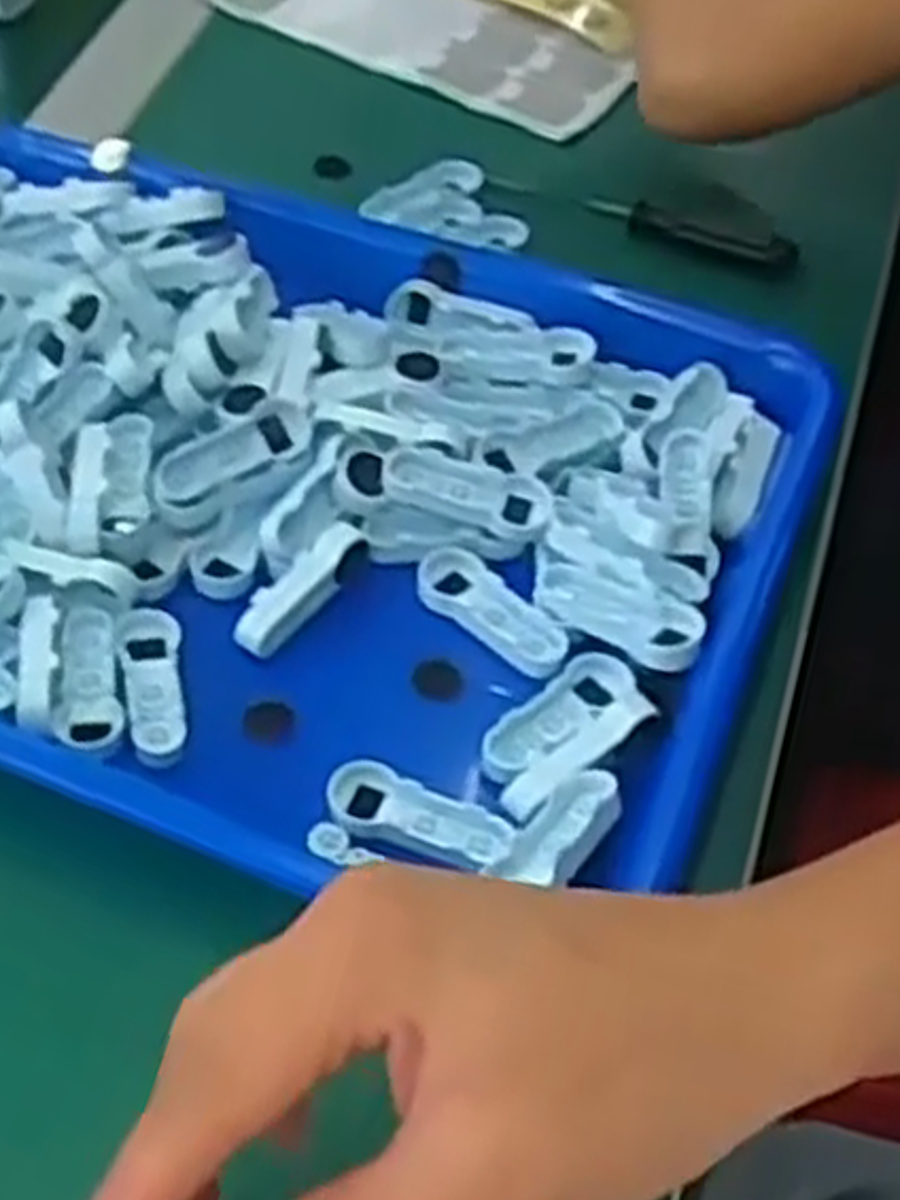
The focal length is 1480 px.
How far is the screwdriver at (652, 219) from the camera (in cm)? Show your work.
Edges: (487, 176), (796, 263)
Real span parallel to the image plane ≈ 11.8 cm
Apparent span = √((796 − 487)² + (263 − 176)²) = 321 px
Depth = focal length × real span ÷ apparent span = 1480 × 11.8 ÷ 321 = 54.4 cm
